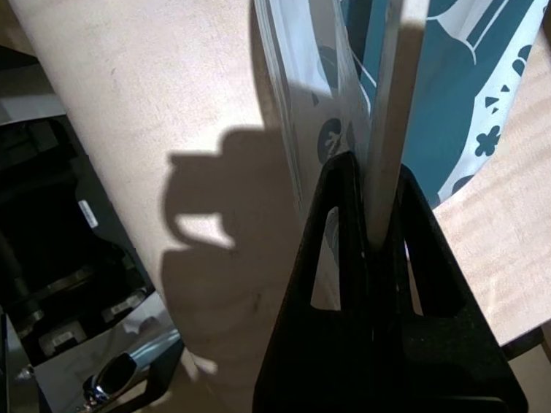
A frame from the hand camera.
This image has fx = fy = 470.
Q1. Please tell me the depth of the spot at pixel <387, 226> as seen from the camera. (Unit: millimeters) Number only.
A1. 100

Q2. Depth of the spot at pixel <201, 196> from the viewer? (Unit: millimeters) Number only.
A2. 200

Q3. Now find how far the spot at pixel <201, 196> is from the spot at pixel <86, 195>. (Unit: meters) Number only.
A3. 0.561

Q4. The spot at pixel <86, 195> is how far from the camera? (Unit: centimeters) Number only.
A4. 70.8

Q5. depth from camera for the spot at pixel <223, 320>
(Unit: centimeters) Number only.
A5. 20.7

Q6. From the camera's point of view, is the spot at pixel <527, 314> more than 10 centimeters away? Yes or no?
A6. yes

